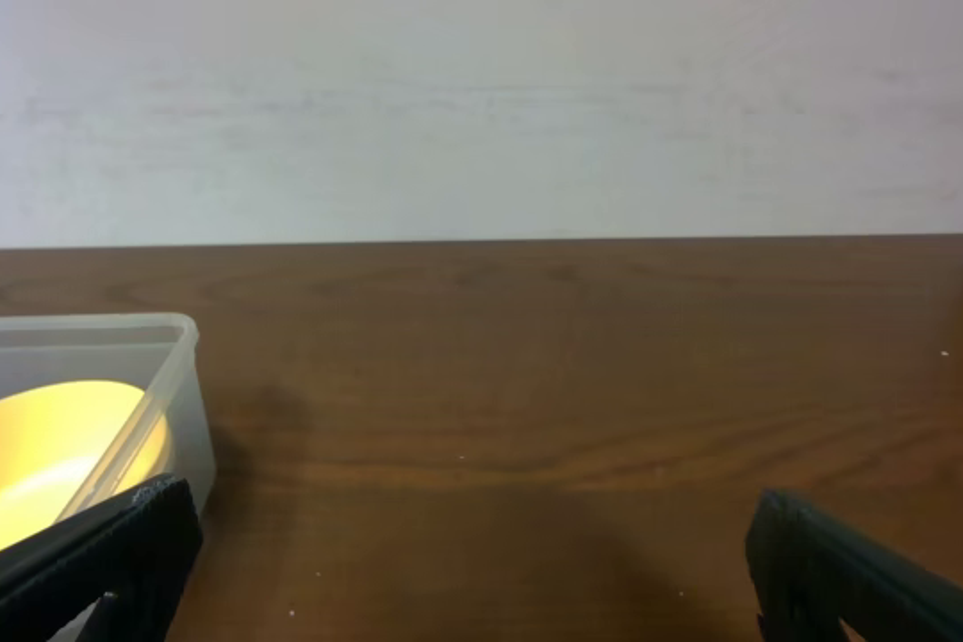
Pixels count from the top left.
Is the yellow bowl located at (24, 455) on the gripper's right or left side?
Should be left.
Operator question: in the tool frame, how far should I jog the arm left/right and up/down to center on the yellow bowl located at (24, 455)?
Move 0.227 meters to the left and 0.115 meters down.
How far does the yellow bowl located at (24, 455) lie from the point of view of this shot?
Roughly 0.294 meters from the viewpoint.
